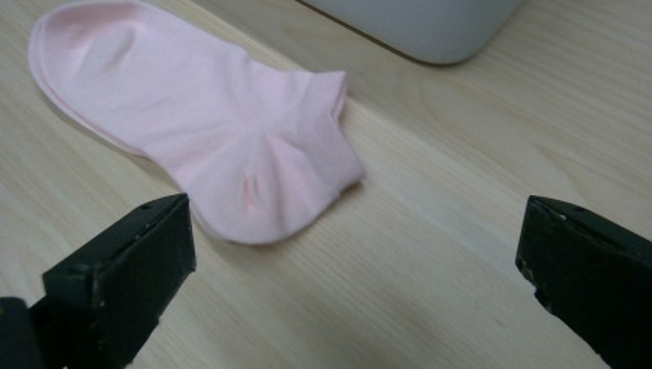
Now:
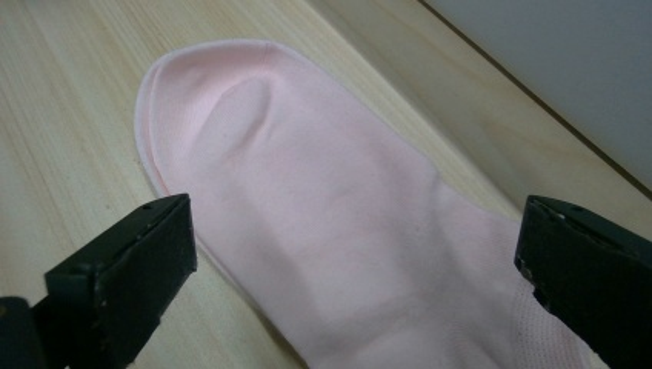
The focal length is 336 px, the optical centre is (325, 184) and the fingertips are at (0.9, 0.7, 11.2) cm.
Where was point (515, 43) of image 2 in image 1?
out of view
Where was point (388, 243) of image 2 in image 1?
[219, 98]
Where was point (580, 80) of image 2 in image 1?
out of view
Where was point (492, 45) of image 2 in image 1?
out of view
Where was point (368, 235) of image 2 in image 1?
[207, 97]
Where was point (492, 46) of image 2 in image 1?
out of view
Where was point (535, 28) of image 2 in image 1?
out of view
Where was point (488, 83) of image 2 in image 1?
[287, 7]
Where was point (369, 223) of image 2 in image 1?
[207, 90]
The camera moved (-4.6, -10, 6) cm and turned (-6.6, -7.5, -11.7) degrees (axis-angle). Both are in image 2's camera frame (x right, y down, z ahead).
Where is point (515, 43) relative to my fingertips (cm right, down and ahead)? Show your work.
Same point in image 1: out of view, so can't triangulate
Depth ~ 13.2 cm
Right of the camera = (x - centre x) * depth / focal length = (515 - 325) * 13.2 / 336 = 7.5 cm
Down from the camera = (y - centre y) * depth / focal length = (43 - 184) * 13.2 / 336 = -5.5 cm
From the fingertips = (right, down, depth) - fingertips = (7.5, -5.5, 13.2) - (0.9, 0.7, 11.2) = (6.6, -6.2, 2.0) cm
Would closing now pinch that exact spot? no
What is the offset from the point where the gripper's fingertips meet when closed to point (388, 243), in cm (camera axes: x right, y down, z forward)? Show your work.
Same point in image 1: (219, 98)
Lens distortion: small
Corrected for the turn = (219, 98) rotated by (6.6, 7.5, 11.7) degrees = (286, 43)
Disparity in y = 43 - 243 = -200 px
Pixels from centre = 43 - 184 = -141 px
Depth = (focal length * move down - pixels from centre * move ahead) / disparity = (336 * (-10) - (-141) * 6) / (-200) = (-3360 - (-846)) / (-200) = -2514 / (-200) = 12.6 cm
Right of the camera = (x - centre x) * depth / focal length = (388 - 325) * 12.6 / 336 = 2.4 cm
Down from the camera = (y - centre y) * depth / focal length = (243 - 184) * 12.6 / 336 = 2.2 cm
From the fingertips = (right, down, depth) - fingertips = (2.4, 2.2, 12.6) - (0.9, 0.7, 11.2) = (1.5, 1.5, 1.4) cm
Would closing now pinch that exact spot? no
